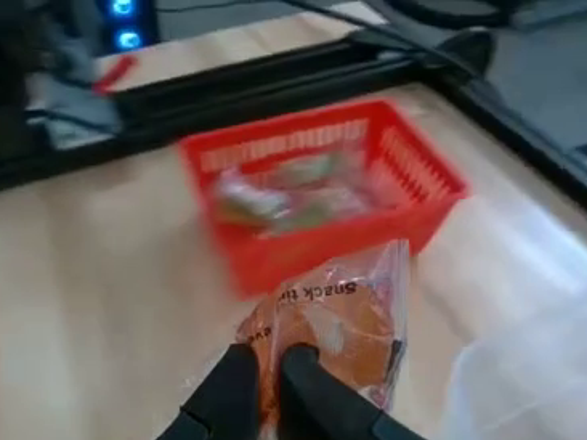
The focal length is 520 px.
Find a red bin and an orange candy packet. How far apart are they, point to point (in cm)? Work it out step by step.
Red bin: pixel (416, 185), depth ≈ 33.9 cm
Orange candy packet: pixel (334, 310), depth ≈ 11.0 cm
Offset across the image ≈ 12.3 cm
Depth offset = 33.9 − 11.0 = 22.9 cm
Distance = √(offset across the image² + depth offset²) = √(12.3² + 22.9²) = 26.0 cm
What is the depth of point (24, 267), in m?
0.359
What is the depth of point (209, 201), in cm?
33.0
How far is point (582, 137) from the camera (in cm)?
175.9
